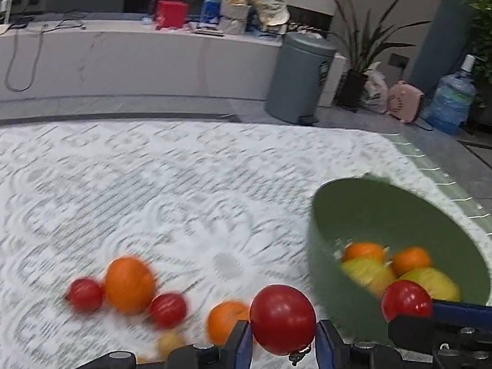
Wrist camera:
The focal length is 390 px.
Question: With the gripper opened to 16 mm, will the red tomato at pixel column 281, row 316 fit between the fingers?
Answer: no

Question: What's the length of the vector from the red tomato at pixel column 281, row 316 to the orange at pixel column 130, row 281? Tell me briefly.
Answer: They're about 187 mm apart.

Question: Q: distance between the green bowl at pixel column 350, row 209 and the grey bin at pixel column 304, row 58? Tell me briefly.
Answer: Around 1386 mm.

